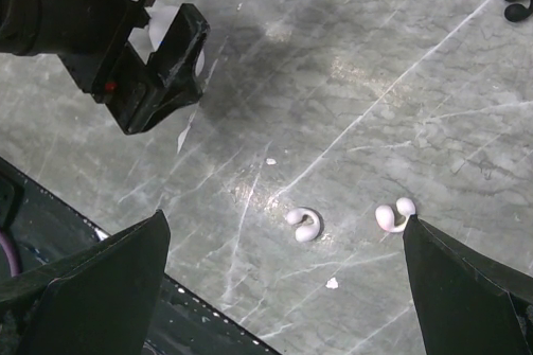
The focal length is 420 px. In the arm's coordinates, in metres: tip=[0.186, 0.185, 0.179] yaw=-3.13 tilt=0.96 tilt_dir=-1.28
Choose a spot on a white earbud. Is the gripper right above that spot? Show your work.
White earbud: at (306, 232)
Going straight down, the gripper lands at: (376, 206)
Error right in the image ≈ -0.052 m
Error up in the image ≈ -0.020 m
Image right, in the arm's axes = (cos(yaw), sin(yaw)) = (cos(-3.13), sin(-3.13)) = (-1.000, -0.012)
Image up, in the arm's axes = (-sin(yaw), cos(yaw)) = (0.012, -1.000)
Move = error right * image right + error up * image up = -0.052 * (-1.000, -0.012) + (-0.020) * (0.012, -1.000) = (0.052, 0.021) m
Goal = tip + move = (0.186, 0.185) + (0.052, 0.021) = (0.238, 0.206) m
Distance to move = sqrt(0.052^2 + 0.021^2) = 0.056 m
Lined up (within 0.02 m)? 0.056 >= 0.02, so no
